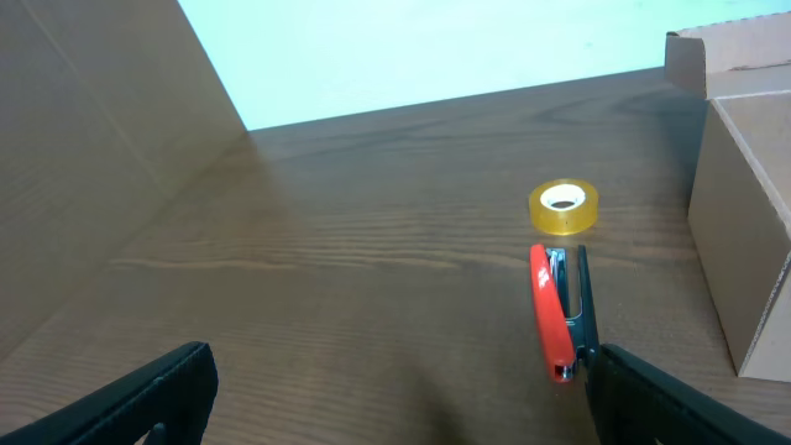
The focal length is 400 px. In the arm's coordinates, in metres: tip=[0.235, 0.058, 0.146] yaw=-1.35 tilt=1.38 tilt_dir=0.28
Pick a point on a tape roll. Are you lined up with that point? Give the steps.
Tape roll: pixel (564, 199)
Spot straight below the gripper: below the picture
Offset right in the picture ≈ 0.109 m
Offset up in the picture ≈ 0.231 m
Picture right, in the arm's axes = (cos(yaw), sin(yaw)) = (cos(-1.35), sin(-1.35)) = (0.219, -0.976)
Picture up, in the arm's axes = (-sin(yaw), cos(yaw)) = (0.976, 0.219)
Move = offset right · picture right + offset up · picture up = 0.109 · (0.219, -0.976) + 0.231 · (0.976, 0.219) = (0.249, -0.056) m
Target = tip + move = (0.235, 0.058) + (0.249, -0.056) = (0.484, 0.002) m
Length of the move = √(0.249² + (-0.056)²) = 0.255 m
Lined up (within 0.02 m)? 0.255 ≥ 0.02, so no
